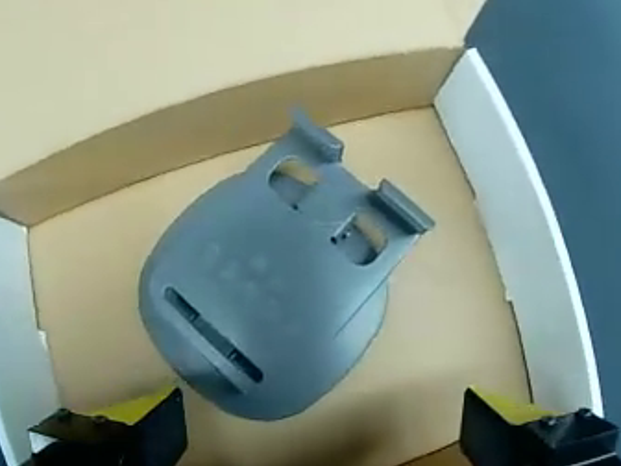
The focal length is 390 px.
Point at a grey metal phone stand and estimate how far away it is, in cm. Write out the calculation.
Pixel: (270, 293)
Opposite edges: (189, 385), (355, 180)
Apparent size = √((355 - 189)² + (385 - 180)²) = 264 px
True size ≈ 10.3 cm
Distance = focal length · true size / apparent size = 390 · 10.3 / 264 = 15.2 cm
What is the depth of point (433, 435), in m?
0.140
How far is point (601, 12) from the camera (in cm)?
18.8
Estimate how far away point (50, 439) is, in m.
0.062
